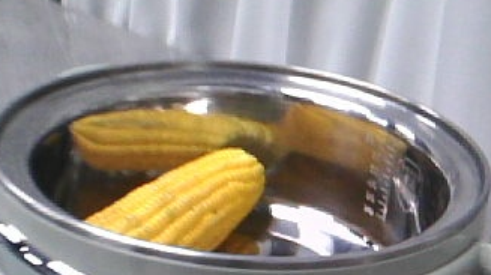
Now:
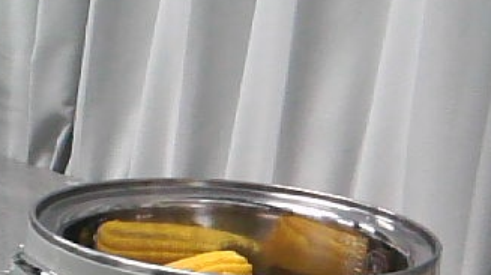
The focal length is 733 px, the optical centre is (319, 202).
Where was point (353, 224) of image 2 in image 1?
[387, 124]
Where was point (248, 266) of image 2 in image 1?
[259, 168]
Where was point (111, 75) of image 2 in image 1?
out of view
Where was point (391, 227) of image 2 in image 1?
[432, 134]
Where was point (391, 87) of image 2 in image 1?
out of view
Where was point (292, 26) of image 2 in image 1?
out of view
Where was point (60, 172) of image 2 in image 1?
out of view
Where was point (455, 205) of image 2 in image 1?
out of view
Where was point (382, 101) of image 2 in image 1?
out of view
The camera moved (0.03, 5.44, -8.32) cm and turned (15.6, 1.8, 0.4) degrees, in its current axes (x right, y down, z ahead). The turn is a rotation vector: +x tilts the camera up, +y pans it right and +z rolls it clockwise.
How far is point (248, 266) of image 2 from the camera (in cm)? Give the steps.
In image 1: (259, 168)
Lens distortion: small
Without the rotation = (259, 168) rotated by (-15.6, -1.8, -0.4) degrees = (234, 371)
Parallax in y = 371 − 266 = 105 px
Pixels from centre = 371 − 202 = 169 px
Depth = (focal length × move down − pixels from centre × move ahead) / parallax = (733 × 5.44 − 169 × (-8.32)) / 105 = (3987.52 − (-1406.08)) / 105 = 5393.6 / 105 = 51.4 cm
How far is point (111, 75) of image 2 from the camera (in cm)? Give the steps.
In image 1: out of view, so can't triangulate
Depth ≈ 109.9 cm
